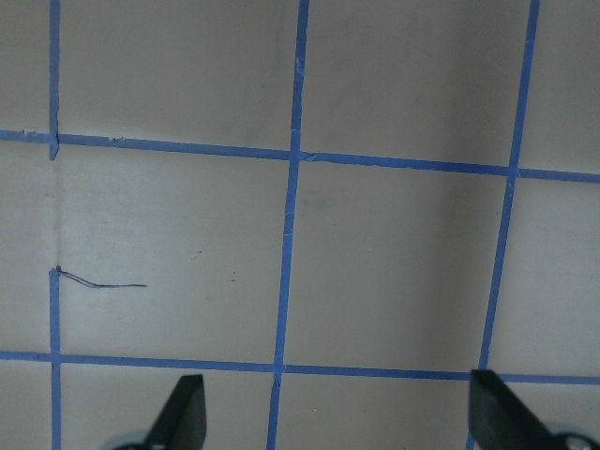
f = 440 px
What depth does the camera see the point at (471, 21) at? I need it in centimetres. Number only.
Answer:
45.1
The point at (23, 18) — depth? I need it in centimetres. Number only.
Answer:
42.7
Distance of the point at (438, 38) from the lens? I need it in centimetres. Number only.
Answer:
45.2
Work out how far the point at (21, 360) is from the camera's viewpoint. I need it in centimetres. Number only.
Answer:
48.2
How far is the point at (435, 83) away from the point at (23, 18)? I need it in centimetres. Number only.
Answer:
42.0
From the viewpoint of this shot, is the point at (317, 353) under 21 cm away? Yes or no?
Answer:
no
